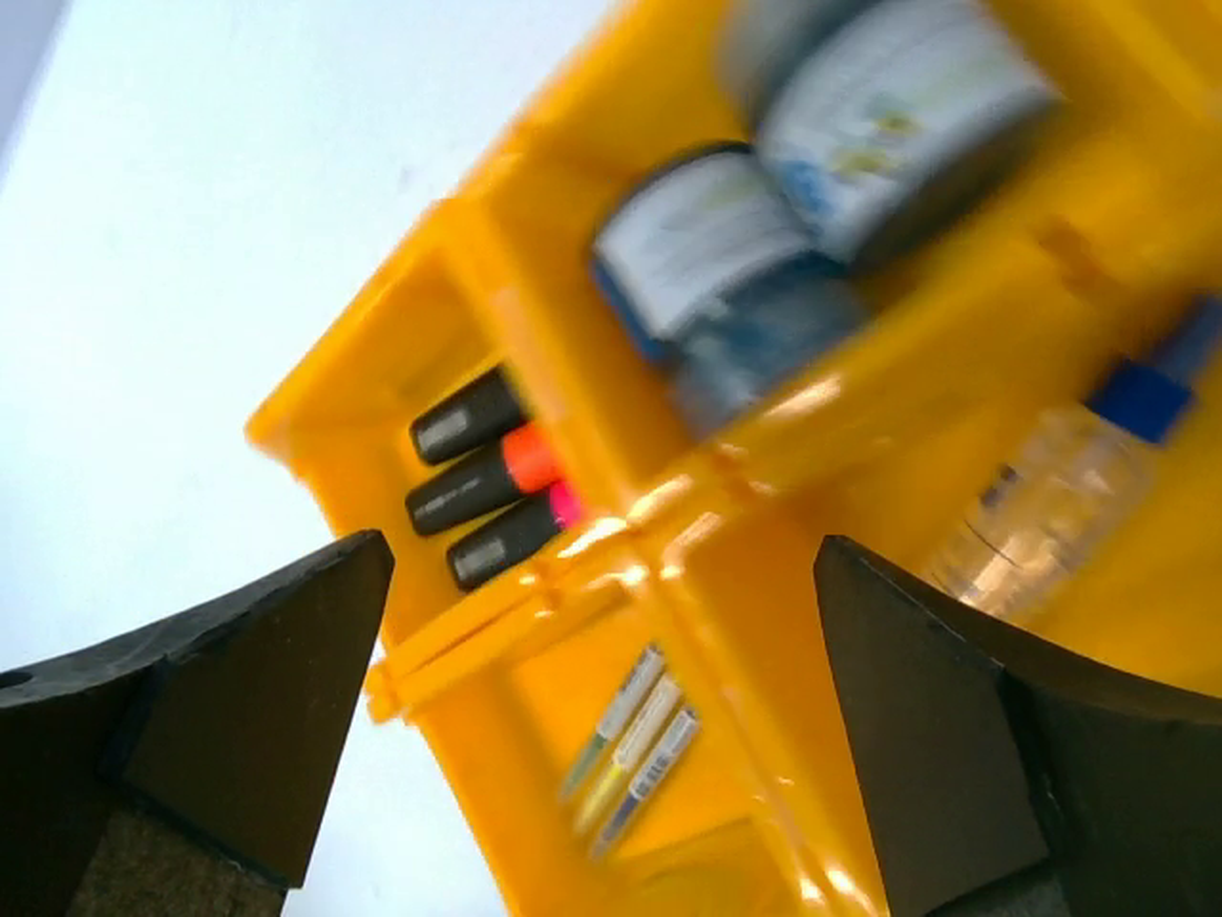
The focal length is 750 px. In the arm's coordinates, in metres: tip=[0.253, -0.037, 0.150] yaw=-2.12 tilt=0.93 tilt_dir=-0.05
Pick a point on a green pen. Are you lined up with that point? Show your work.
Green pen: at (631, 696)
Going straight down, the gripper lands at: (718, 512)
Error right in the image: about -0.071 m
Error up in the image: about -0.089 m
Image right, in the arm's axes = (cos(yaw), sin(yaw)) = (cos(-2.12), sin(-2.12)) = (-0.522, -0.853)
Image up, in the arm's axes = (-sin(yaw), cos(yaw)) = (0.853, -0.522)
Move = error right * image right + error up * image up = -0.071 * (-0.522, -0.853) + (-0.089) * (0.853, -0.522) = (-0.039, 0.107) m
New position = tip + move = (0.253, -0.037) + (-0.039, 0.107) = (0.214, 0.070) m
Length of the move = sqrt((-0.039)^2 + 0.107^2) = 0.114 m
Lined up (within 0.02 m)? 0.114 >= 0.02, so no
